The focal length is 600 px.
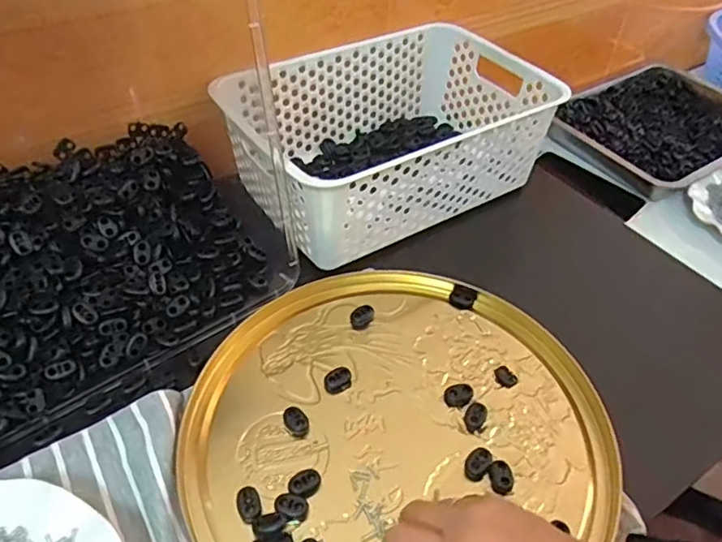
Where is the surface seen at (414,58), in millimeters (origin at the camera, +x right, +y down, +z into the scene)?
(63, -250, 702)

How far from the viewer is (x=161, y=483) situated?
15.19 inches

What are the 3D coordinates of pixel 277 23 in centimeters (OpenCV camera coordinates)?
(-8.2, -24.1, 57.9)

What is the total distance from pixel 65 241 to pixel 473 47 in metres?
0.475

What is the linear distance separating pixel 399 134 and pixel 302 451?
416 millimetres

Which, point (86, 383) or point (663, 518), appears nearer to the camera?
point (86, 383)

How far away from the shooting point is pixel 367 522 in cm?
38.3

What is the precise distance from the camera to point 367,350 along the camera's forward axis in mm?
477

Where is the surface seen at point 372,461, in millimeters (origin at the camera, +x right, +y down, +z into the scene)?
(8, 132, 414)

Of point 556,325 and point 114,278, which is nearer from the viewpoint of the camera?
point 114,278

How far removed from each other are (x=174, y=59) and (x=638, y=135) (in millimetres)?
683

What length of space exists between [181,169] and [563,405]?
1.225 ft

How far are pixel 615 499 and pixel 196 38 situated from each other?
0.501 metres

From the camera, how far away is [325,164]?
2.200 ft

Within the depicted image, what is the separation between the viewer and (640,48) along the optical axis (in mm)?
1032

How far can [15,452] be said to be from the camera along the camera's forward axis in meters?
0.413

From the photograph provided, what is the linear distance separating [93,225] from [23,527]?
0.227m

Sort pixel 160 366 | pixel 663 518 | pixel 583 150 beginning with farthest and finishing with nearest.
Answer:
pixel 663 518 → pixel 583 150 → pixel 160 366

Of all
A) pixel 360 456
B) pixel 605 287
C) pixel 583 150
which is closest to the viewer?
pixel 360 456

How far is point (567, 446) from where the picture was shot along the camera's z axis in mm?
425

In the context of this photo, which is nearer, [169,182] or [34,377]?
[34,377]

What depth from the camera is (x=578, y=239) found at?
2.143 feet

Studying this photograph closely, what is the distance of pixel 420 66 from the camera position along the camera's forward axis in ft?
2.339
